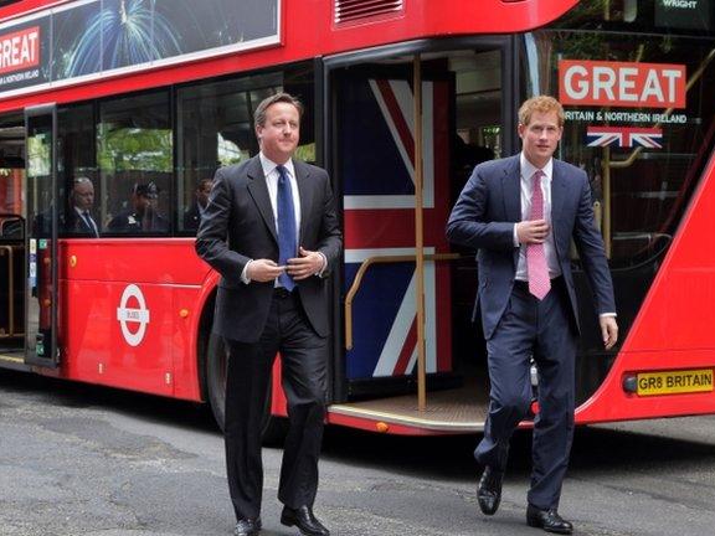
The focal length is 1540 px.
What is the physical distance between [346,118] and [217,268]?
111 inches

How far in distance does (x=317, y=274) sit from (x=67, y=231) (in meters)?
5.89

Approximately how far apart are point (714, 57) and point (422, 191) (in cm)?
195

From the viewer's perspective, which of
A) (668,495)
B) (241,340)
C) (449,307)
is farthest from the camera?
(449,307)

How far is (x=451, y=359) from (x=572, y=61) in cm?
238

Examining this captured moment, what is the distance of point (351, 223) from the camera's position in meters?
9.31

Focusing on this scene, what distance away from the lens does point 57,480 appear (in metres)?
8.40

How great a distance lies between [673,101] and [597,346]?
4.83 ft

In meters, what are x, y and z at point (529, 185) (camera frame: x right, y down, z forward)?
(0.80, -0.39, 7.17)

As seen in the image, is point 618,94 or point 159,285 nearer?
point 618,94

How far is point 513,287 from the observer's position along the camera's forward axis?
7075mm

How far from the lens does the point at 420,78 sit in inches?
363

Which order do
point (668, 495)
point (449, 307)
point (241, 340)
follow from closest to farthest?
point (241, 340), point (668, 495), point (449, 307)

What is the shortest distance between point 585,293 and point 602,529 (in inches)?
64.7

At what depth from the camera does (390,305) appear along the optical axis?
9500mm

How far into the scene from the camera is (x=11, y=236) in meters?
14.0

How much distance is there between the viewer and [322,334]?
6765 millimetres

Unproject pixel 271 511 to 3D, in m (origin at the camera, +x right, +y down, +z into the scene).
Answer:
(-0.42, 1.19, 7.49)

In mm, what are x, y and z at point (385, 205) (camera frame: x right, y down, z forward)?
(171, -384, 9414)

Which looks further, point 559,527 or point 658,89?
point 658,89

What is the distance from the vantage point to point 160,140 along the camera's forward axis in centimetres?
1095

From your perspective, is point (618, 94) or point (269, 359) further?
point (618, 94)

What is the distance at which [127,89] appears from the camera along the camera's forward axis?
1134 cm
